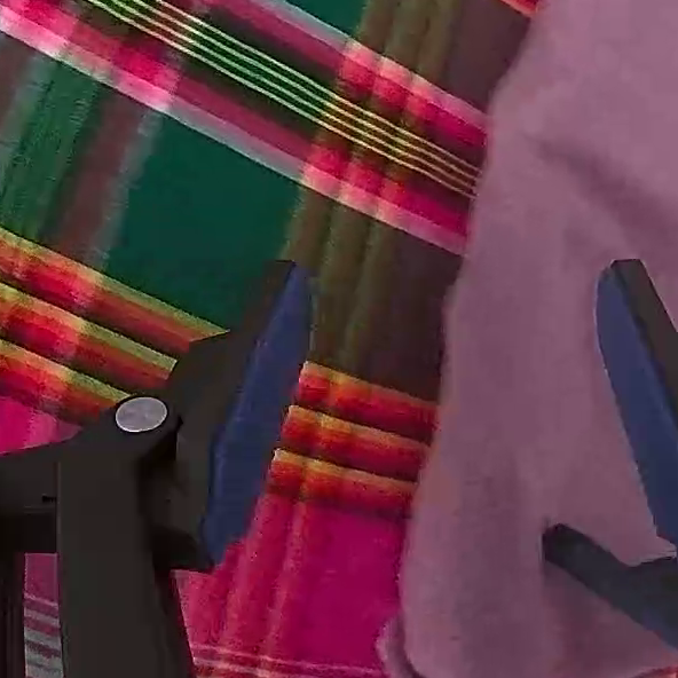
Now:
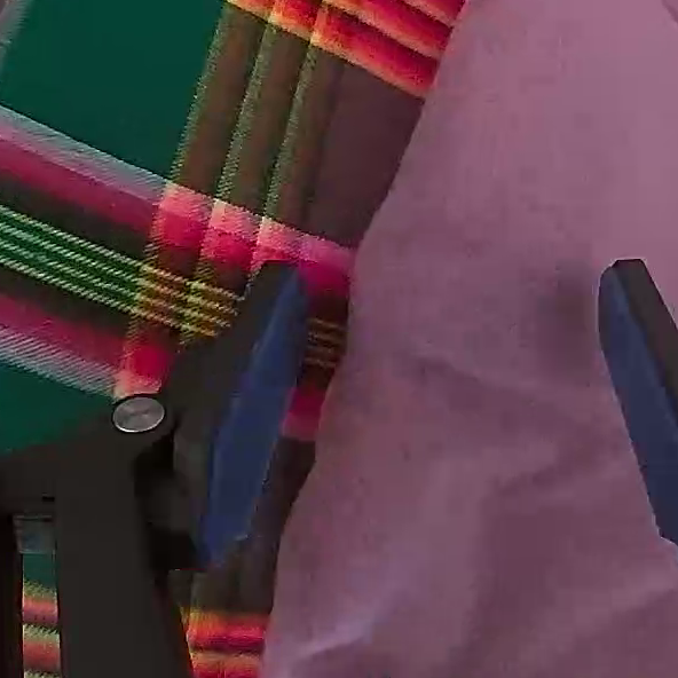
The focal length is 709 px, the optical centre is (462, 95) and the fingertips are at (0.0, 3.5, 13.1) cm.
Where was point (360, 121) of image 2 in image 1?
[485, 21]
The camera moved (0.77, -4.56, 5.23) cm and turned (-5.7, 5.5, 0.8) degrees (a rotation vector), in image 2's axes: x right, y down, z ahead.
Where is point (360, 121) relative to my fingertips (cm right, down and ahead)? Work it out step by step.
In image 1: (485, 21)
Lens distortion: small
With the camera's turn undone = (485, 21) rotated by (5.7, -5.5, -0.8) degrees = (415, -51)
Disparity in y = -51 - 121 = -172 px
Pixels from centre = -51 - 95 = -146 px
Depth = (focal length * move down - pixels from centre * move ahead) / disparity = (709 * (-4.56) - (-146) * 5.23) / (-172) = (-3233.04 - (-763.58)) / (-172) = -2469.46 / (-172) = 14.4 cm
Right of the camera = (x - centre x) * depth / focal length = (360 - 462) * 14.4 / 709 = -2.1 cm
Down from the camera = (y - centre y) * depth / focal length = (121 - 95) * 14.4 / 709 = 0.5 cm
Offset = (right, down, depth) - fingertips = (-2.1, 0.5, 14.4) - (0.0, 3.5, 13.1) = (-2.1, -3.0, 1.3) cm
Between the fingers? no
